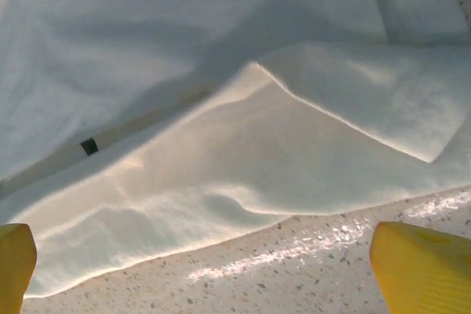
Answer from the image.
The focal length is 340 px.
> The small dark tag located at <89, 146> closer than 70 millimeters to the fingertips?
nope
